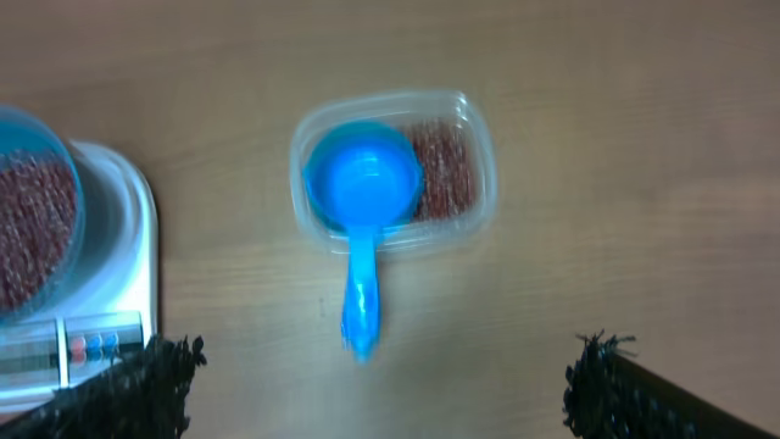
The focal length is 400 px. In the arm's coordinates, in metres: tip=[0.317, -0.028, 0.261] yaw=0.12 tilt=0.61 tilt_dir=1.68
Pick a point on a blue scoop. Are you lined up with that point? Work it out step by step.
Blue scoop: at (361, 171)
Where the gripper would land, going straight down: (386, 310)
Error right in the image ≈ -0.023 m
Error up in the image ≈ 0.122 m
Image right, in the arm's axes = (cos(yaw), sin(yaw)) = (cos(0.12), sin(0.12)) = (0.993, 0.120)
Image up, in the arm's axes = (-sin(yaw), cos(yaw)) = (-0.120, 0.993)
Move = error right × image right + error up × image up = -0.023 × (0.993, 0.120) + 0.122 × (-0.120, 0.993) = (-0.037, 0.118) m
New position = tip + move = (0.317, -0.028) + (-0.037, 0.118) = (0.280, 0.090) m
Distance to move = √((-0.037)² + 0.118²) = 0.124 m
Lined up (within 0.02 m)? 0.124 ≥ 0.02, so no
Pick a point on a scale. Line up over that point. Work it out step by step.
Scale: at (61, 345)
Where the gripper would land, going straight down: (386, 310)
Error right in the image ≈ -0.282 m
Error up in the image ≈ -0.031 m
Image right, in the arm's axes = (cos(yaw), sin(yaw)) = (cos(0.12), sin(0.12)) = (0.993, 0.120)
Image up, in the arm's axes = (-sin(yaw), cos(yaw)) = (-0.120, 0.993)
Move = error right × image right + error up × image up = -0.282 × (0.993, 0.120) + (-0.031) × (-0.120, 0.993) = (-0.276, -0.065) m
New position = tip + move = (0.317, -0.028) + (-0.276, -0.065) = (0.041, -0.093) m
Distance to move = √((-0.276)² + (-0.065)²) = 0.284 m
Lined up before the move (within 0.02 m)? 0.284 ≥ 0.02, so no
